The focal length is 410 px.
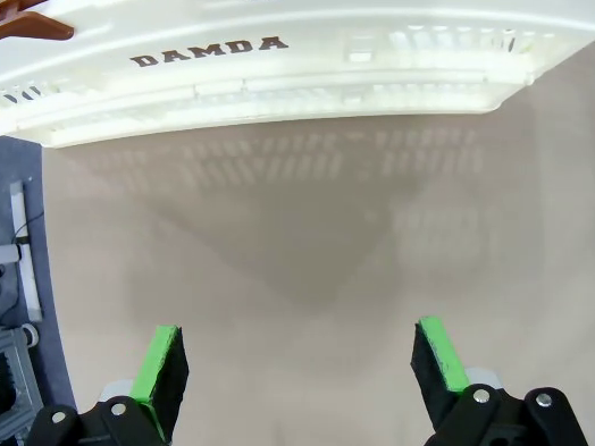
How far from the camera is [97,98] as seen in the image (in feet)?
0.696

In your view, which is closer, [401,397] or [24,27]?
[24,27]

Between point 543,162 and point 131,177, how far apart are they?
32.8 centimetres

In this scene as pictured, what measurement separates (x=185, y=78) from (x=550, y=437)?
0.216 meters

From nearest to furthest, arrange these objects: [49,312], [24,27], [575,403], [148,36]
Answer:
[24,27] < [148,36] < [575,403] < [49,312]

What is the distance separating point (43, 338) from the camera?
4.118 feet

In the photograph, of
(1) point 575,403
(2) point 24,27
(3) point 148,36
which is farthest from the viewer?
(1) point 575,403

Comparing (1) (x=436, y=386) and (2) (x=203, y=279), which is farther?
(2) (x=203, y=279)

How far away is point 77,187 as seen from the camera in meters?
0.315

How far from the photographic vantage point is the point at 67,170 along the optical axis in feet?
1.035

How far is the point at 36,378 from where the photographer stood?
125.6 centimetres

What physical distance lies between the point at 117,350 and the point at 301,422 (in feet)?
0.539

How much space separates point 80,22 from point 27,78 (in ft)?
0.198

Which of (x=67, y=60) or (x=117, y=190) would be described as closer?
(x=67, y=60)

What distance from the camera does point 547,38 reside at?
5.75 inches

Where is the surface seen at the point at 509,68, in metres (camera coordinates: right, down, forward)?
(0.113, -0.082, 0.190)

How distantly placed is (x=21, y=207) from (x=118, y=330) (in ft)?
4.095

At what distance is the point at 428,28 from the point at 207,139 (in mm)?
198

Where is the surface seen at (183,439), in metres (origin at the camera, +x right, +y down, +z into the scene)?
(-0.098, 0.187, 0.313)

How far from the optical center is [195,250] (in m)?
0.307

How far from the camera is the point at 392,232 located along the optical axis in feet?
0.966

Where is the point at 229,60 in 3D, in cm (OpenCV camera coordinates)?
(-3.3, -8.0, 19.0)

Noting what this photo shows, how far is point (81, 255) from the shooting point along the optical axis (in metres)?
0.316
